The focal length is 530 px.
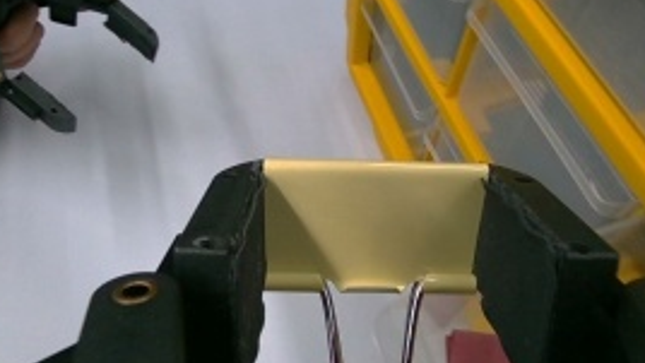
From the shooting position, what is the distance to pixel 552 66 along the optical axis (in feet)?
0.680

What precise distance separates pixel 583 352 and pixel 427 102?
0.268 metres

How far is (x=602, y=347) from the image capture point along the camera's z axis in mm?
72

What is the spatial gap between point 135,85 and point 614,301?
0.452 metres

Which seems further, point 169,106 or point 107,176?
point 169,106

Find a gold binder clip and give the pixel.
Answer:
(369,229)

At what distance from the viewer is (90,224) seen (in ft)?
1.292

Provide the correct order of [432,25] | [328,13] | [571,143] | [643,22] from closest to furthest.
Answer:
[643,22], [571,143], [432,25], [328,13]

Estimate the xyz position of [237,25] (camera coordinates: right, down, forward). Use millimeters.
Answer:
(-82, -151, 500)

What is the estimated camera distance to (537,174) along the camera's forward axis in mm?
247

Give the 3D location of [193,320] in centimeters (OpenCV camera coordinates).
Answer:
(-1.7, 1.9, 7.0)

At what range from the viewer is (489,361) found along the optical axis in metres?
0.220

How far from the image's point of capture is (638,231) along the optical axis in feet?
0.624

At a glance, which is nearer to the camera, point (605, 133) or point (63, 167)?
point (605, 133)

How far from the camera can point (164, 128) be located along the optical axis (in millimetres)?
439

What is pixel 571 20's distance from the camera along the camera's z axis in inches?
7.84

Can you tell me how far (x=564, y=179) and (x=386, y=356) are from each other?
18.2cm

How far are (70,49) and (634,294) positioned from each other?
0.512 m
